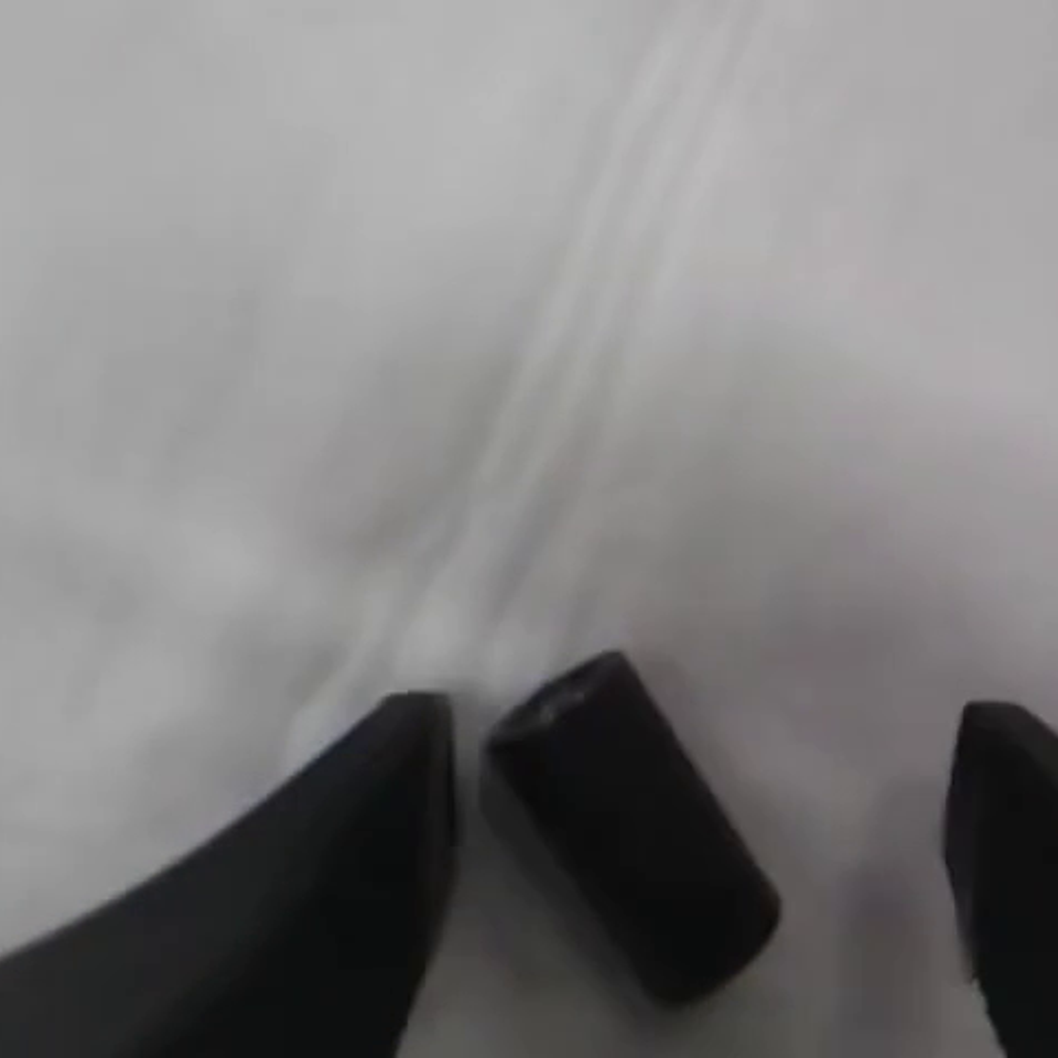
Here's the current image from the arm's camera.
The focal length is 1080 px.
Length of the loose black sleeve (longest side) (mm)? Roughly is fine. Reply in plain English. 36 mm end to end.
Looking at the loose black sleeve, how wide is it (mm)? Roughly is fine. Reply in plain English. Close to 18 mm.
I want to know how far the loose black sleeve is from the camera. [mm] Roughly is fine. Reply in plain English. It's roughly 112 mm from the lens.
